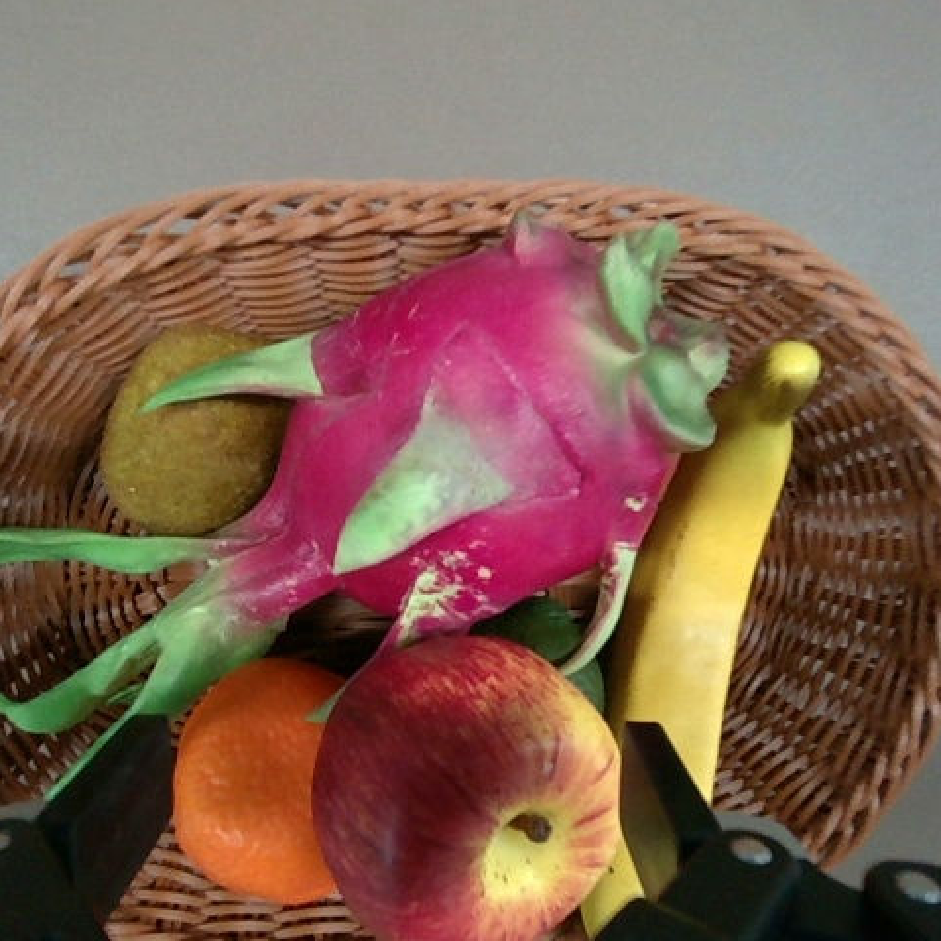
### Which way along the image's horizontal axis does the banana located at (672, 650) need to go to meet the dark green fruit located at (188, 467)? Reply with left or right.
left

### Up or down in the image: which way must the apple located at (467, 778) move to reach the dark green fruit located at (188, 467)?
up

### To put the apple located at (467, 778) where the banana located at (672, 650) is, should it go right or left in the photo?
right

